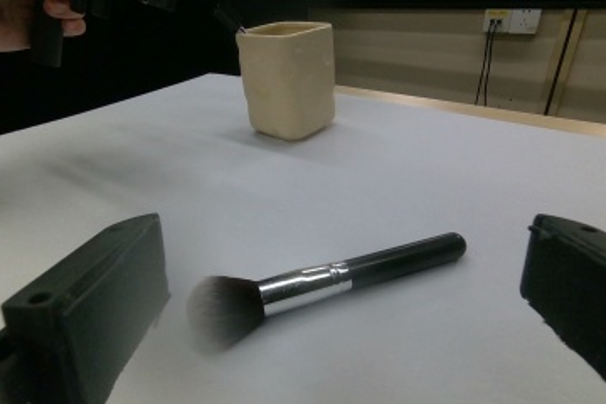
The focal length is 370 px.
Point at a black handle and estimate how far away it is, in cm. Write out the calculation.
Position in the image: (377, 266)
Opposite edges: (404, 246), (411, 272)
Span in pixels = √((411 - 404)² + (272 - 246)²) = 27 px
True span ≈ 1.5 cm
Depth = focal length · true span / span in pixels = 370 · 1.5 / 27 = 20.6 cm
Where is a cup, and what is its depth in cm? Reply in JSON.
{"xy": [287, 49], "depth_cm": 34.1}
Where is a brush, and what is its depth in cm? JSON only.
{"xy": [231, 302], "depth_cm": 18.2}
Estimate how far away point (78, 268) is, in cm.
6.3
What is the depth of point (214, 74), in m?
0.69
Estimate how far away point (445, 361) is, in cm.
17.0
